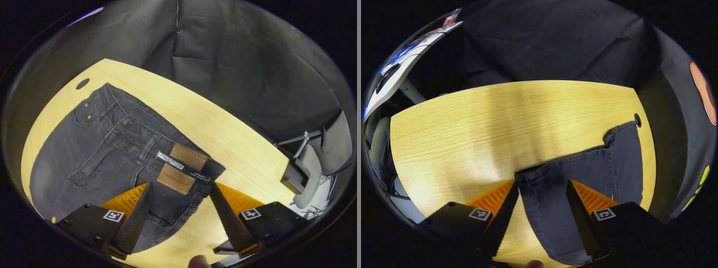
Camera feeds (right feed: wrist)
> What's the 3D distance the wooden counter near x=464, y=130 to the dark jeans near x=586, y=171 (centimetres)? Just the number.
19.7
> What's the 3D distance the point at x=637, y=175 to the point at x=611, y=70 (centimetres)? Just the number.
52.7
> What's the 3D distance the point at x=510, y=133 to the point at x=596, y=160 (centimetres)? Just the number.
15.5
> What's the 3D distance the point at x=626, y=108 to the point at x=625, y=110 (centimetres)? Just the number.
2.1
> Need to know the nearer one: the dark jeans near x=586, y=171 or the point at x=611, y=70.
dark jeans near x=586, y=171
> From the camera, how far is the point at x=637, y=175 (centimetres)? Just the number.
24.7
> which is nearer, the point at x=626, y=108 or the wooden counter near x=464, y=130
wooden counter near x=464, y=130
